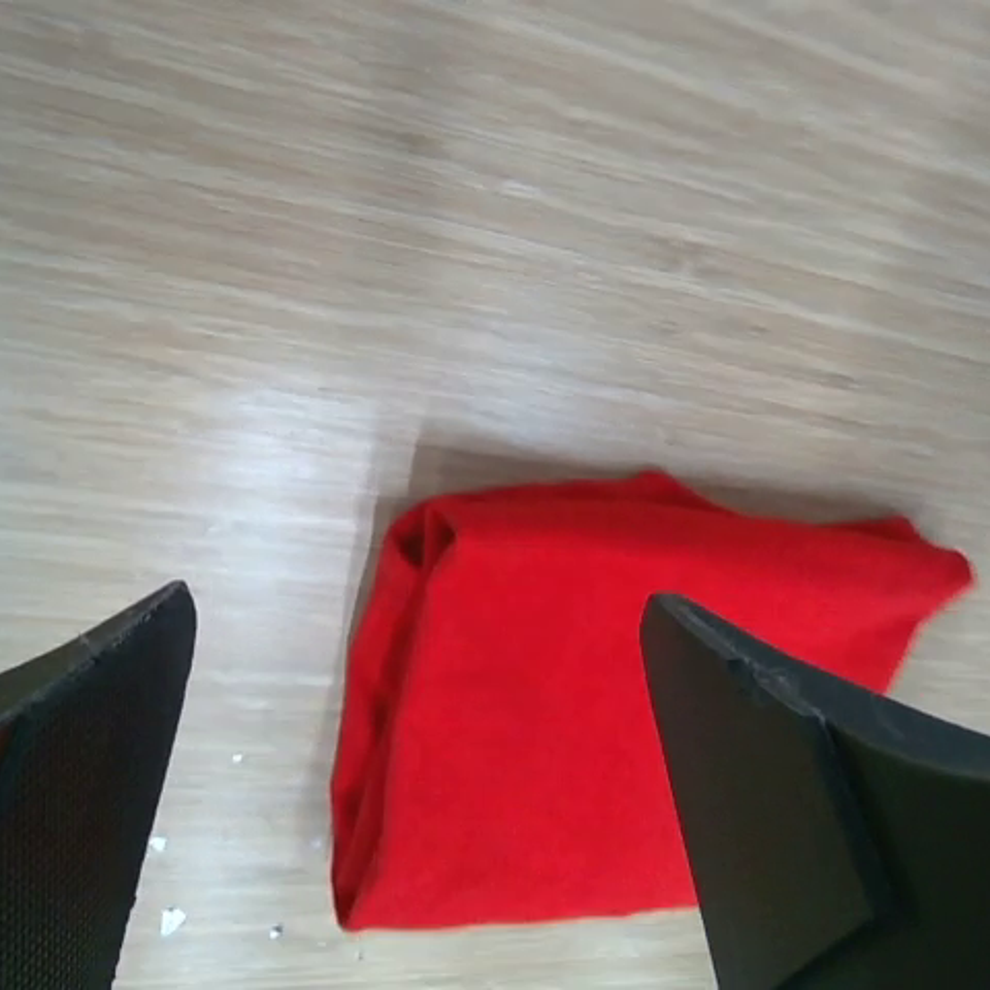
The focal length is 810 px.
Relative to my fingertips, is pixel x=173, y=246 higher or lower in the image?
In the image, pixel x=173, y=246 appears higher than the fingertips.
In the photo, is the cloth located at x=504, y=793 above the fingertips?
No.
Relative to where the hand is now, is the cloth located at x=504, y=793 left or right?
Hmm, right.
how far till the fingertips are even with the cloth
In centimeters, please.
Approximately 3 centimeters.
